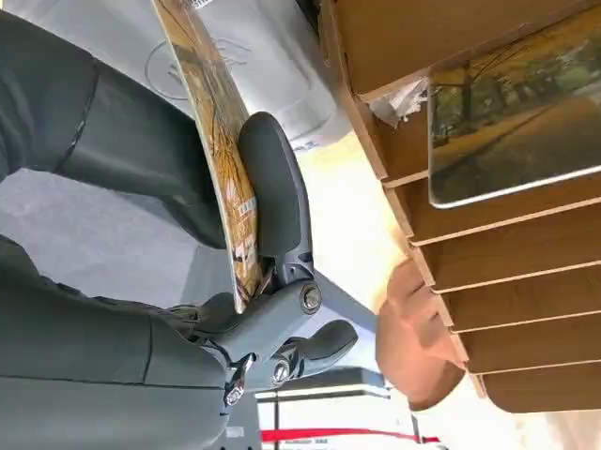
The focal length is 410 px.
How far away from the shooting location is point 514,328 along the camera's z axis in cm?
18.4

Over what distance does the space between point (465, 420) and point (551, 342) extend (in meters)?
0.422

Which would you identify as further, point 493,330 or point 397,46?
point 493,330

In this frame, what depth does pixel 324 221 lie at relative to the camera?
0.305 metres

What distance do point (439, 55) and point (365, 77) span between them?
20 millimetres

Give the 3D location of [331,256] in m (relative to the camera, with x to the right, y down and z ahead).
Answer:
(0.026, 0.027, 0.353)

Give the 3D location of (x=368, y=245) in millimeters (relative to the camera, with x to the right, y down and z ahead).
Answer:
(56, 17, 341)

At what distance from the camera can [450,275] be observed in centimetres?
15.8

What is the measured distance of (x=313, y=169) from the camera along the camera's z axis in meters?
0.251

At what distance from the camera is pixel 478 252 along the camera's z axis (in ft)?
0.518

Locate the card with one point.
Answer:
(223,151)

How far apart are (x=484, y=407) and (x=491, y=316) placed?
44.2cm

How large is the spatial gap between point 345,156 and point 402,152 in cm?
10.9

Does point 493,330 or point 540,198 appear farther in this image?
point 493,330

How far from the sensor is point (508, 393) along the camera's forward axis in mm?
199

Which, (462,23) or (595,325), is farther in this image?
(595,325)

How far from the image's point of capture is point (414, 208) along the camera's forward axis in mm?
149

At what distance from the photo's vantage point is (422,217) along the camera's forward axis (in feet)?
0.479
